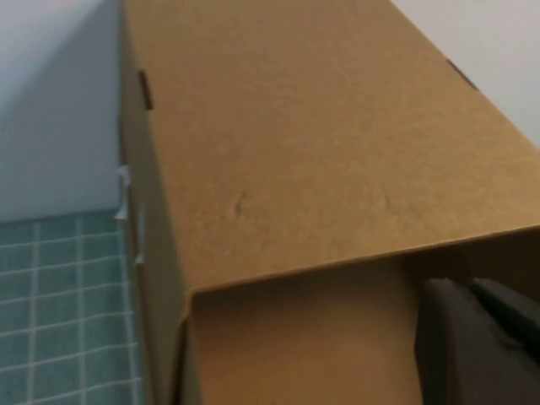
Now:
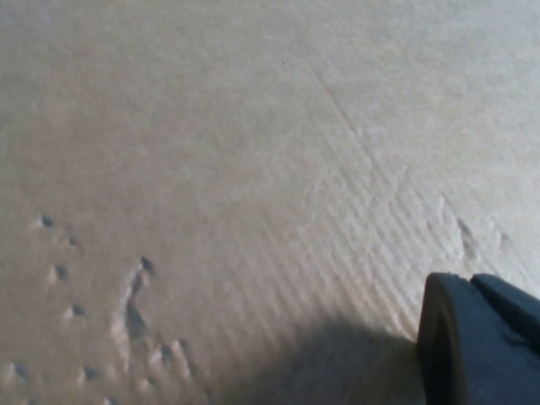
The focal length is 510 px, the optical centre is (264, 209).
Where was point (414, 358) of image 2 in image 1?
on the gripper
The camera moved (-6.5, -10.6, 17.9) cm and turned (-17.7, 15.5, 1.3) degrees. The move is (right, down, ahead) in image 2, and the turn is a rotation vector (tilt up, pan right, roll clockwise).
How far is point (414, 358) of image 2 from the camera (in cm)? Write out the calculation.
Same point in image 1: it moves with the camera, so can't triangulate
Estimated depth ~ 11.0 cm
